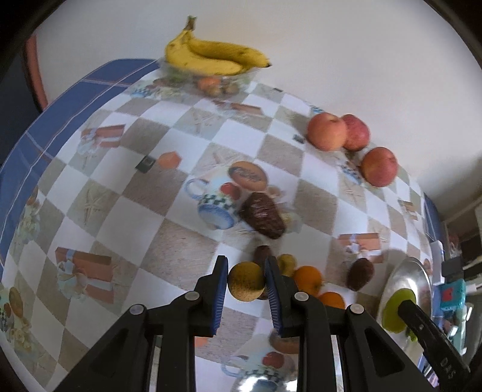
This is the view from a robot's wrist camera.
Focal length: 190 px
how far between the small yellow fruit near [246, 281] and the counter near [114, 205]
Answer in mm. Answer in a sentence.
The segment joining the small yellow fruit near [246, 281] and the counter near [114, 205] has a length of 176 mm.
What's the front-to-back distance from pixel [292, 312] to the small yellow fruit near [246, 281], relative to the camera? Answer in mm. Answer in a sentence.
With pixel [292, 312] set to zero depth, the small yellow fruit near [246, 281] sits at 41 mm.
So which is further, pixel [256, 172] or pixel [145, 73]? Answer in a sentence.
Depth comparison of pixel [256, 172] and pixel [145, 73]: the farther is pixel [145, 73].
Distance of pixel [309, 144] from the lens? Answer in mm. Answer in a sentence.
From where the picture was taken, pixel [309, 144] is about 295 mm away.
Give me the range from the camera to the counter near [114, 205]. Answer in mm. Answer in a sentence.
In this image, the depth of the counter near [114, 205] is roughly 179 mm.
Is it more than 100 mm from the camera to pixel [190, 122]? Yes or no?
Yes.
